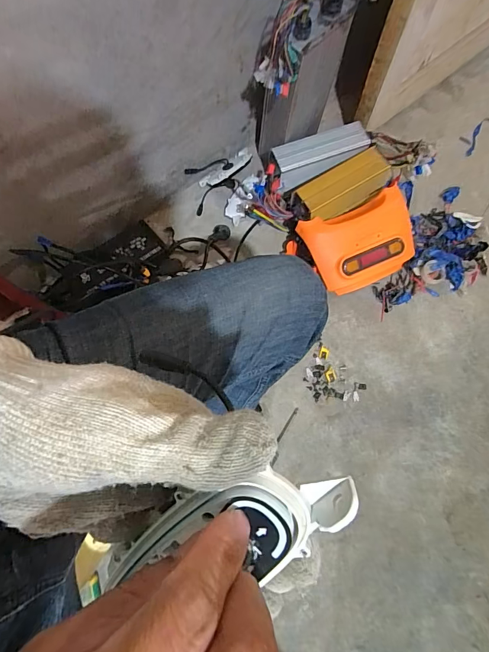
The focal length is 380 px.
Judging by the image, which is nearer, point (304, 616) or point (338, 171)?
point (304, 616)

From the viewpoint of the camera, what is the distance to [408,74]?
936mm

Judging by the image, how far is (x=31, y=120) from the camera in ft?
1.89

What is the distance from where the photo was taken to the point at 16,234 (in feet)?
2.32

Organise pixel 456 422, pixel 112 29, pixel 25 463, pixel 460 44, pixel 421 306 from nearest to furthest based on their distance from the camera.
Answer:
pixel 25 463
pixel 112 29
pixel 456 422
pixel 421 306
pixel 460 44

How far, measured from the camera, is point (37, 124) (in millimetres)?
586

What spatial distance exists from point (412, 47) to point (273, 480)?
3.420ft

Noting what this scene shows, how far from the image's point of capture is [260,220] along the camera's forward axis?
0.93 m

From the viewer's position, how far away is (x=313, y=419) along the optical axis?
2.636 ft

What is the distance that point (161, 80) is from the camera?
0.71m

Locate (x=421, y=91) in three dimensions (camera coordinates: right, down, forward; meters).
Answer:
(0.501, -0.663, 1.073)

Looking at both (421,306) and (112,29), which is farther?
(421,306)

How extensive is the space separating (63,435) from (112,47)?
68.3 cm

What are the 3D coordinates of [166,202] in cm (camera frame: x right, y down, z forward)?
(-19.7, -31.2, 95.4)

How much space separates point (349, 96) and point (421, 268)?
61.5 centimetres

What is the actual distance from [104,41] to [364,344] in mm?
735

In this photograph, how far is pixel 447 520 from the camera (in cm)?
74.1

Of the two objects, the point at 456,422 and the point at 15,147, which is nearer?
the point at 15,147

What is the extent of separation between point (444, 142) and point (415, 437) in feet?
2.56

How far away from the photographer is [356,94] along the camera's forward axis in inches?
44.70

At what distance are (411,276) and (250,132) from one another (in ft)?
1.84

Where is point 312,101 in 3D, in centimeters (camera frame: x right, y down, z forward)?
(15.7, -51.7, 87.3)

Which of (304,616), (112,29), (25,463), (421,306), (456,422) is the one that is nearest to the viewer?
(25,463)
